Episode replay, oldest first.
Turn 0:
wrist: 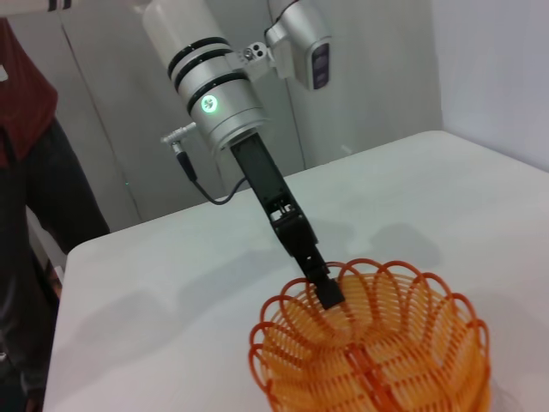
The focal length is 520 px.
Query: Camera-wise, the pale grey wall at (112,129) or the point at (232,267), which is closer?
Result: point at (232,267)
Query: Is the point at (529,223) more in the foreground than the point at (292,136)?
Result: Yes.
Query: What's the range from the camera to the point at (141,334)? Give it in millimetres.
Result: 518
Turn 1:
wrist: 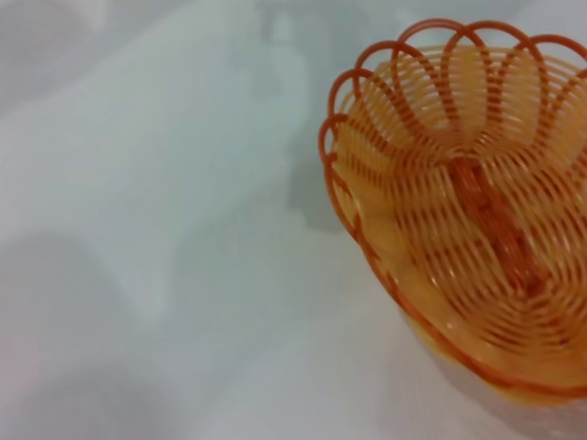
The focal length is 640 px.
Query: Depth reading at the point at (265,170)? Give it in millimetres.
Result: 336
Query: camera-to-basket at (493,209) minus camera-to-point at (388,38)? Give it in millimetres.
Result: -106
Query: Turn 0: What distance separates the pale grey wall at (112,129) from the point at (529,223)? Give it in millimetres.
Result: 1437
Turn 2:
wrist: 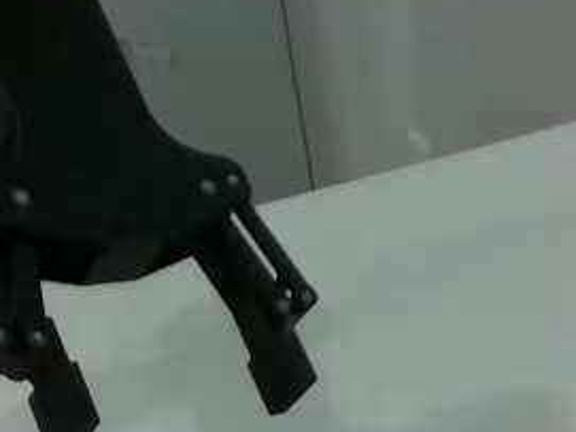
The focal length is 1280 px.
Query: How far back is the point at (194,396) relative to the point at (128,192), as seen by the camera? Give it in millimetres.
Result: 258
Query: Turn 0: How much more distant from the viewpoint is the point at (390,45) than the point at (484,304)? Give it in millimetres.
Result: 612
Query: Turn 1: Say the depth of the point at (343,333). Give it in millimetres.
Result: 272
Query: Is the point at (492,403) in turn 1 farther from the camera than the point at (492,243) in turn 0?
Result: No.
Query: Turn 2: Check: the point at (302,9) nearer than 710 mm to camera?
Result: No.
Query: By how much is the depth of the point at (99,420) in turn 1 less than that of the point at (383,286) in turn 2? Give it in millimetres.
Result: 405
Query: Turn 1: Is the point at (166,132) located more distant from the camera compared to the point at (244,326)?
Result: Yes.
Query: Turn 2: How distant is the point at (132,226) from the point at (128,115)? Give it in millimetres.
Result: 37
